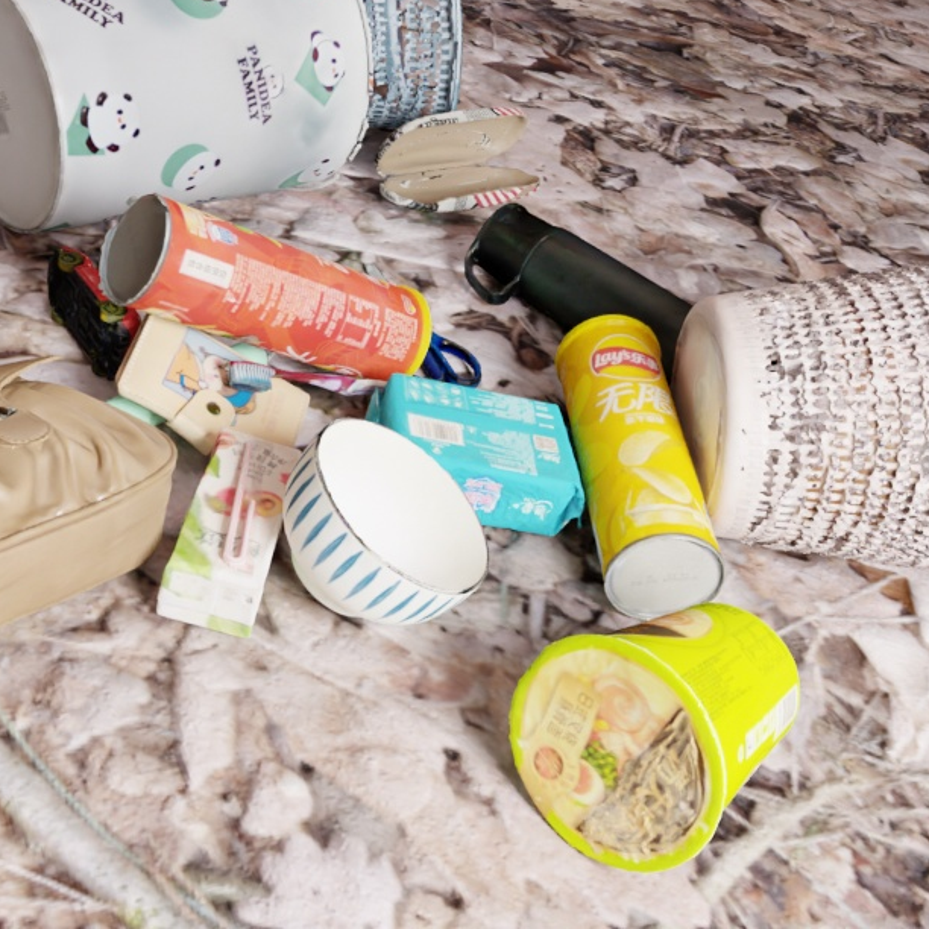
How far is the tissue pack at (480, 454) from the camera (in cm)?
85.9
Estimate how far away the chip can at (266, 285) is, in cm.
86.7
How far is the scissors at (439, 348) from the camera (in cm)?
101.7
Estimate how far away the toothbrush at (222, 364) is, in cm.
89.0
